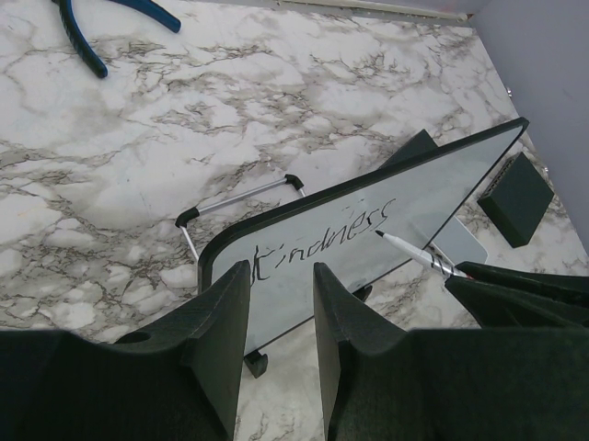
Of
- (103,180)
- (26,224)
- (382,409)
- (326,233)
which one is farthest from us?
(103,180)

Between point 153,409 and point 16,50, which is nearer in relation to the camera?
point 153,409

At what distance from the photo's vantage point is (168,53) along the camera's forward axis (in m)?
0.415

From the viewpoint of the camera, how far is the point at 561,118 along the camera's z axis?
2.273 feet

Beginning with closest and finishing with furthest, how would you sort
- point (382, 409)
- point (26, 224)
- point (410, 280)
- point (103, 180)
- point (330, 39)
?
point (382, 409) < point (26, 224) < point (103, 180) < point (410, 280) < point (330, 39)

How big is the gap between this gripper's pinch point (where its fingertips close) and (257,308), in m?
0.115

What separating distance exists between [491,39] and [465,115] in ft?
0.881

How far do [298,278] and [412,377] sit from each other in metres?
0.224

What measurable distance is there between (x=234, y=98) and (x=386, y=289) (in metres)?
0.300

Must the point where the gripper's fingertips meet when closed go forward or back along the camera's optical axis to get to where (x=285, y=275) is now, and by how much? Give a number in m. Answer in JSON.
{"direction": "forward", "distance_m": 0.091}

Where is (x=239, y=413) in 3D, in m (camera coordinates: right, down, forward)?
(-0.053, 0.175, 0.330)

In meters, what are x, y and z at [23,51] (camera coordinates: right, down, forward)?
(-0.265, -0.167, 0.345)

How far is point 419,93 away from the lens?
600 millimetres

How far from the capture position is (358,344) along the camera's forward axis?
0.067 meters

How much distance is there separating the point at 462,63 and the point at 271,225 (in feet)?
2.255

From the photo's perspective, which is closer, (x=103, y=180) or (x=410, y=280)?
(x=103, y=180)

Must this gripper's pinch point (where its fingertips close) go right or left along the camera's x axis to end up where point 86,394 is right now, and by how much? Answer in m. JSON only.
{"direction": "left", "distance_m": 0.019}

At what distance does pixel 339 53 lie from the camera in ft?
1.782

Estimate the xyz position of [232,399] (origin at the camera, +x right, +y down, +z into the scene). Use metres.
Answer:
(-0.021, 0.056, 0.115)

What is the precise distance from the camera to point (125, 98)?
0.375 metres

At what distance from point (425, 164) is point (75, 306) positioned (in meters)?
0.299

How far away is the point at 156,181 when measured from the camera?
0.363 meters

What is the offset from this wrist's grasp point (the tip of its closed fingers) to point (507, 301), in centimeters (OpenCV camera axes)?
(13.9, 3.0, 7.7)

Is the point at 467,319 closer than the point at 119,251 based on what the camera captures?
No

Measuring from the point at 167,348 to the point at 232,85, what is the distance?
42.7 cm

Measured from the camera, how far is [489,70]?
72.9 cm

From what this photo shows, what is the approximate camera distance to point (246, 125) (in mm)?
431
